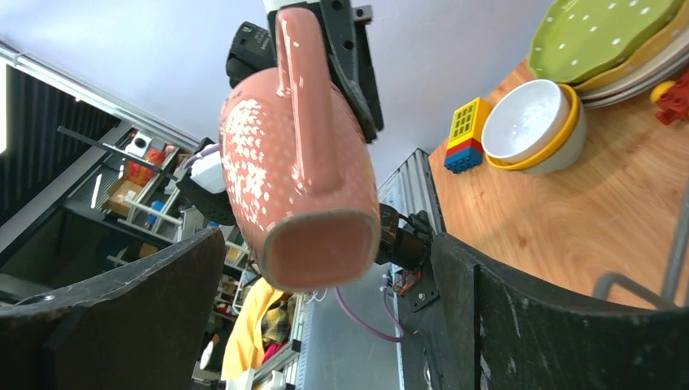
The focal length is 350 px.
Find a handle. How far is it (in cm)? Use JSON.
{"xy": [302, 62], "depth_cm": 13.3}
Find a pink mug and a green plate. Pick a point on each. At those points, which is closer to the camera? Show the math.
Pink mug: pixel (300, 180), depth ≈ 13.3 cm
Green plate: pixel (591, 32), depth ≈ 42.8 cm
Compare the depths: 13.3 < 42.8
Answer: pink mug
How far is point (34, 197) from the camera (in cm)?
353.5
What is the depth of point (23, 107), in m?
2.91
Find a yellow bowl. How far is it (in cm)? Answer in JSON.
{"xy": [537, 158], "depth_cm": 40.3}
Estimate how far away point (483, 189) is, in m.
0.58
